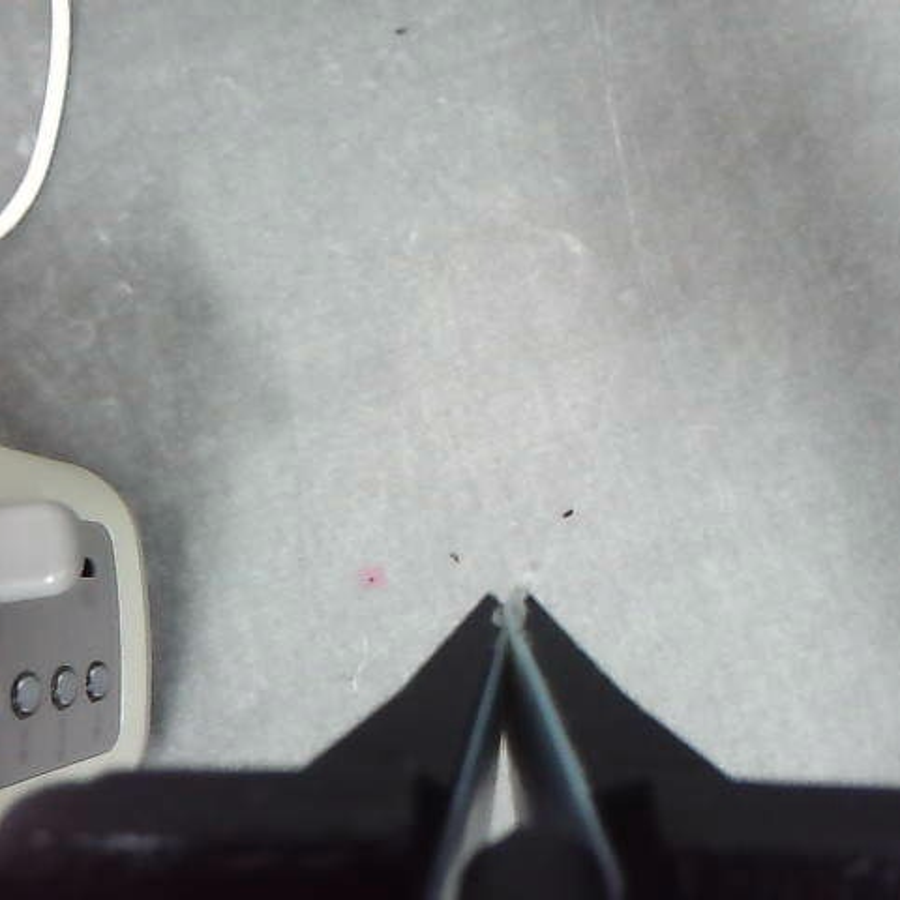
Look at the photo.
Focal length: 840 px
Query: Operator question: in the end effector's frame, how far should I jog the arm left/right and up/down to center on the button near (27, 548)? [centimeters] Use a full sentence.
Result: It's 13.8 cm left and 3.9 cm down in the gripper's frame.
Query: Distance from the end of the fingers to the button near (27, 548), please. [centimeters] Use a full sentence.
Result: The distance separating the button near (27, 548) from the fingertips is 17.2 cm.
